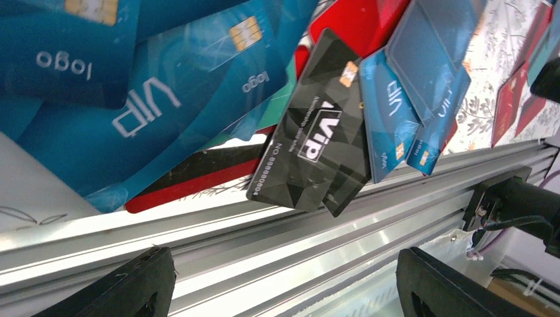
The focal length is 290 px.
Operator: Do we move right or left to line up with the black VIP card at [314, 168]?
Robot: right
Operator: Say how far the tool tip is from the blue VIP card at [389, 115]. I need it in millimetres. Digits only.
Robot: 118
Operator: Lateral offset, tool tip to the red VIP card at [362, 20]? I need it in millimetres. Digits only. Use signs: + is left.
Robot: -36
Operator: find the forward offset of the black VIP card at [314, 168] from the fingertips along the tool axis
I need it in millimetres. Digits only.
Robot: 65
Operator: Need depth of the red VIP card at [362, 20] from the camera. I need it in millimetres. Digits only.
Robot: 136
